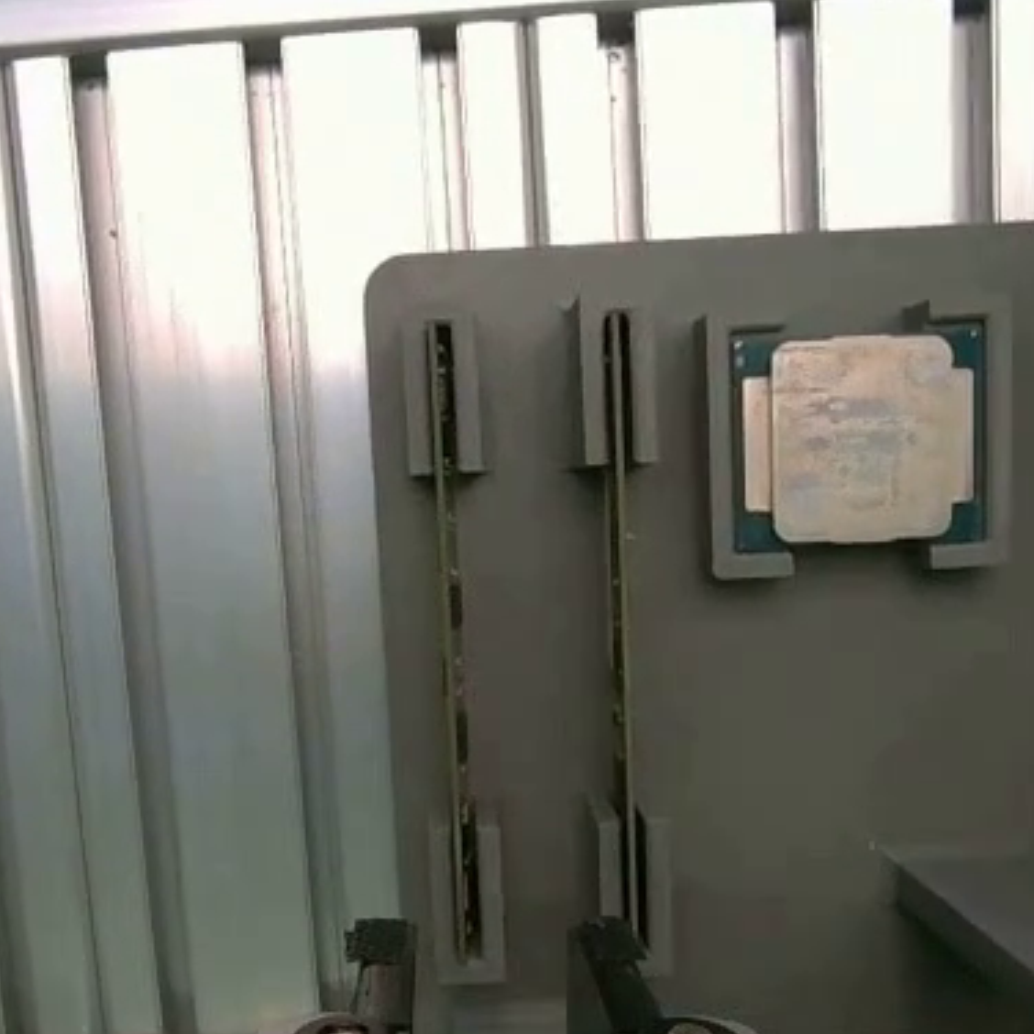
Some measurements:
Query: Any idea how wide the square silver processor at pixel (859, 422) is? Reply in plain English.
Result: Roughly 4.8 cm.
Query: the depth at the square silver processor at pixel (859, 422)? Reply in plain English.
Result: The square silver processor at pixel (859, 422) sits about 23.0 cm away.
